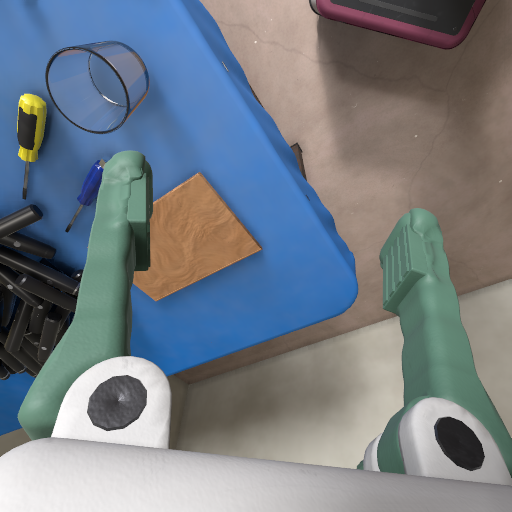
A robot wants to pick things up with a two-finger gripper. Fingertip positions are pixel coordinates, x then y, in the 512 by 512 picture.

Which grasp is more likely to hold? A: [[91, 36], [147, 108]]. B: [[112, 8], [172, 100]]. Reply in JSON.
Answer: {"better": "A", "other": "misses"}

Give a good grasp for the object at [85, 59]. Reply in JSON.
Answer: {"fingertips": [[94, 34], [143, 111]]}

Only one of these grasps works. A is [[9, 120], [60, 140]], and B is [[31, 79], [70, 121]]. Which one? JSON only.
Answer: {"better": "A", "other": "slips"}

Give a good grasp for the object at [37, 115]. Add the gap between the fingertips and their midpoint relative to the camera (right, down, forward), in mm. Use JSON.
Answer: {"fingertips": [[16, 118], [54, 137]], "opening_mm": 48, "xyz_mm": [-298, -172, 424]}

